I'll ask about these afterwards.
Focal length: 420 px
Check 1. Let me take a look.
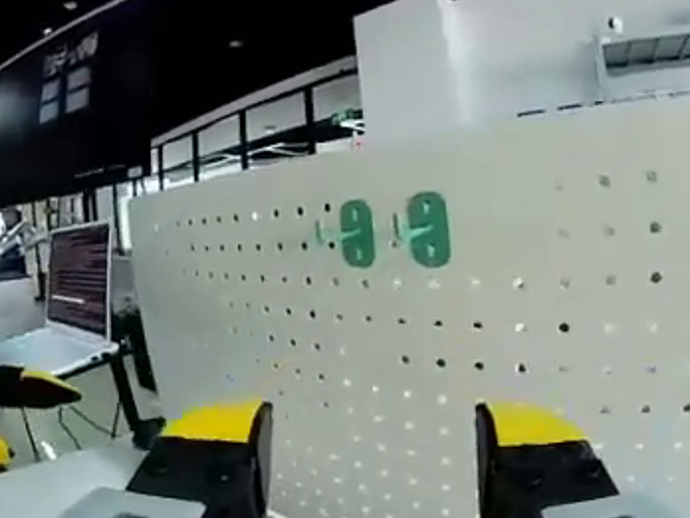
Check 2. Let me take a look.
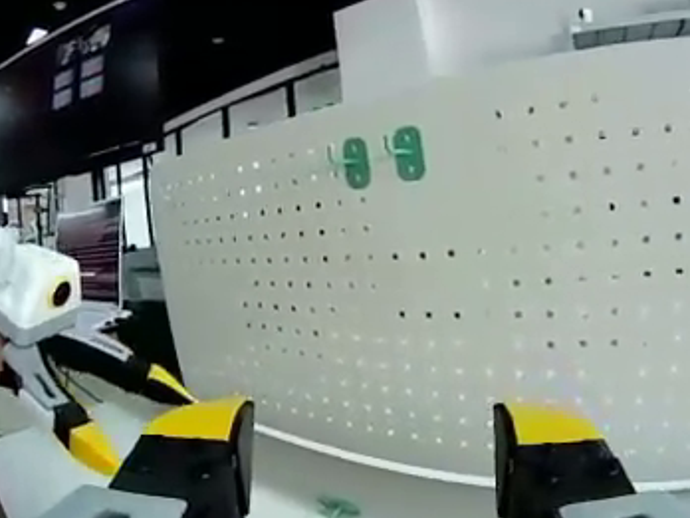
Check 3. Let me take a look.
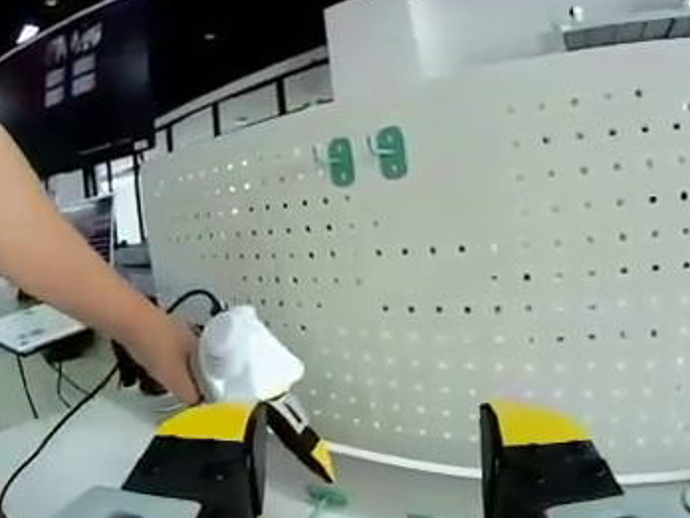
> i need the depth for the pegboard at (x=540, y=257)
around 30 cm
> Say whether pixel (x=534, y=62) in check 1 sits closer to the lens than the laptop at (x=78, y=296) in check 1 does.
no
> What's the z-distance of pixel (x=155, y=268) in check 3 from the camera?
around 59 cm
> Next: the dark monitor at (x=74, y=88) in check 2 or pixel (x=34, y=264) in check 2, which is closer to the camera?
pixel (x=34, y=264) in check 2
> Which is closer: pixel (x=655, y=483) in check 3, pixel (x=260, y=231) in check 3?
pixel (x=655, y=483) in check 3
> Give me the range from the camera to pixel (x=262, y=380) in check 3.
around 30 cm
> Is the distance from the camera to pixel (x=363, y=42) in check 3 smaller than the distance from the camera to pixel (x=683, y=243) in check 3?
no
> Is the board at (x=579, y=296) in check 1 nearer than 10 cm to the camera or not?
no
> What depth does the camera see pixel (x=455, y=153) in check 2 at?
around 31 cm
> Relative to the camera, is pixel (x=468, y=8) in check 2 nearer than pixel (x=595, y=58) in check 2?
no
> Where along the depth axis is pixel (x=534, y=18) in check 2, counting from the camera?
around 227 cm
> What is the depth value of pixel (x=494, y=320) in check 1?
around 23 cm
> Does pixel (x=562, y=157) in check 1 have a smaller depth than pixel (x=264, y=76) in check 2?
yes
